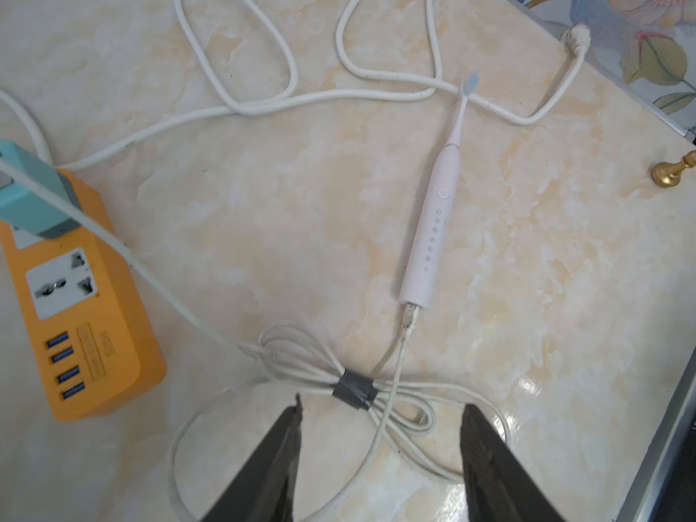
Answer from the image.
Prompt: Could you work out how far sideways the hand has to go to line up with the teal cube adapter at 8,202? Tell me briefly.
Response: Best guess: 20.6 cm to the left.

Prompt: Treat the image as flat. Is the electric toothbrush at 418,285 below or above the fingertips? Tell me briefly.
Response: The electric toothbrush at 418,285 appears above the fingertips in the image.

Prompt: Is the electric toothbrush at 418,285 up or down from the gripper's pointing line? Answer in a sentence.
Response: Move the gripper down.

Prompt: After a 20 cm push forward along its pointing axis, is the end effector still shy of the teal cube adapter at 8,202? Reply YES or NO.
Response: NO

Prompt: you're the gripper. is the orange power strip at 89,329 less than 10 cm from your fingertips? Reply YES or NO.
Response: NO

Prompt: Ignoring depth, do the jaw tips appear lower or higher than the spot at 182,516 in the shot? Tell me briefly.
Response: In the shot, the jaw tips appear higher than the spot at 182,516.

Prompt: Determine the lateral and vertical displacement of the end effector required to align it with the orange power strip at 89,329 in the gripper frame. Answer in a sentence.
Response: Move 18.2 cm to the left and 4.9 cm down.

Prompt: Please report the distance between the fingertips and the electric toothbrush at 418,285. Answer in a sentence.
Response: The gap is 15.2 cm.

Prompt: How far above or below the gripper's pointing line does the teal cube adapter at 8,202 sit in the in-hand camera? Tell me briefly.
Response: Roughly 2.5 cm up.

